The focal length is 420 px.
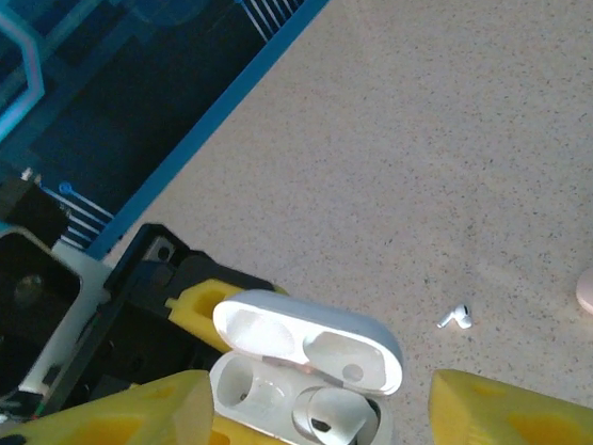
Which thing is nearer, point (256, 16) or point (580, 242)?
point (580, 242)

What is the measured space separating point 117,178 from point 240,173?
243mm

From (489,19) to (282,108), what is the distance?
1.044 feet

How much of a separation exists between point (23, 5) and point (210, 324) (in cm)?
61.5

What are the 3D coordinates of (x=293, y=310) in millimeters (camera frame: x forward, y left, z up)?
(117, 1, -25)

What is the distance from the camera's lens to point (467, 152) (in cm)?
47.5

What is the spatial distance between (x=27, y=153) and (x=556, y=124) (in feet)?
2.314

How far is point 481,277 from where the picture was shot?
39.9 centimetres

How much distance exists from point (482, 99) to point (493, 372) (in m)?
0.321

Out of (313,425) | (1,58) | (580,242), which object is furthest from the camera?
(1,58)

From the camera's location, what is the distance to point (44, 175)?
0.659 metres

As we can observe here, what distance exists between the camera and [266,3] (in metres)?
0.765

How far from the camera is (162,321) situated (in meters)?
0.158

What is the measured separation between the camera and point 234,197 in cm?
62.0

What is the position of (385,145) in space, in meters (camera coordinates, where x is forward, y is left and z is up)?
(0.535, -0.115, 0.098)

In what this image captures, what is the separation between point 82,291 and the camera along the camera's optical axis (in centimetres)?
15.4

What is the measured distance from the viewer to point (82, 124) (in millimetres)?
663

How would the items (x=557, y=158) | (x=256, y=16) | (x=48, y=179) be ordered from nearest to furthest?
(x=557, y=158)
(x=48, y=179)
(x=256, y=16)

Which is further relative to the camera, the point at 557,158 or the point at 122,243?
the point at 122,243

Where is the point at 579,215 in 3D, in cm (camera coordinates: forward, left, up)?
(38.5, -27.0, 0.7)

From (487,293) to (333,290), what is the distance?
0.163 m

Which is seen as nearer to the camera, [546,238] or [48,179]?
[546,238]

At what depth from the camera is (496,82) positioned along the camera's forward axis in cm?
50.3
